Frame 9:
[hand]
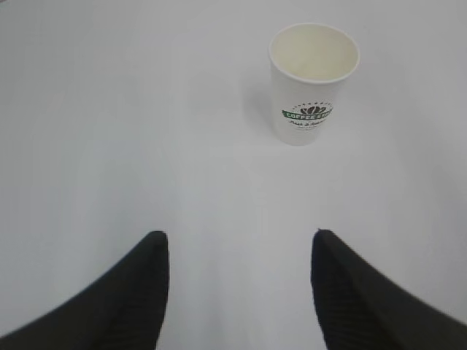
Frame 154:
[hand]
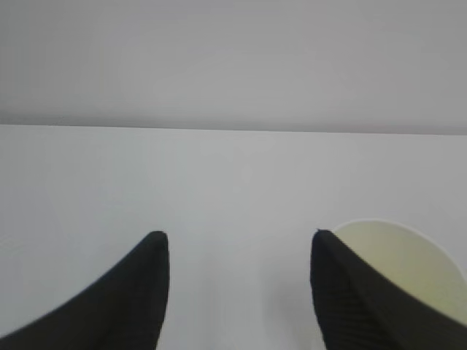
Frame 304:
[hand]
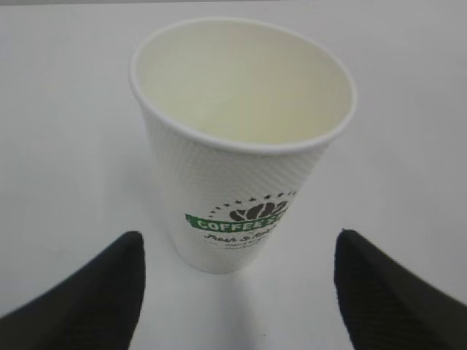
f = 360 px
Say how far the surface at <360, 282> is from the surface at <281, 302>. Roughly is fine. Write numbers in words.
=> Twelve centimetres
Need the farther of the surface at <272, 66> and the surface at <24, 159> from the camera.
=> The surface at <24, 159>
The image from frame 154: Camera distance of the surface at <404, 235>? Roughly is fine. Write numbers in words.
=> Twenty-four centimetres
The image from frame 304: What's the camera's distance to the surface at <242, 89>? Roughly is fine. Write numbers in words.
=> Nineteen centimetres
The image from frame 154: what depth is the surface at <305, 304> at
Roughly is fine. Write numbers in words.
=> Thirty-two centimetres
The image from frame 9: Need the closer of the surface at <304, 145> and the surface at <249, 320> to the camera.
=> The surface at <249, 320>
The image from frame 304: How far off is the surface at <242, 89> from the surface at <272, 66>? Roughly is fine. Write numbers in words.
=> Two centimetres
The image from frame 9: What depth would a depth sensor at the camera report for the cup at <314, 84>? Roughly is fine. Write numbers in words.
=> Thirty-three centimetres
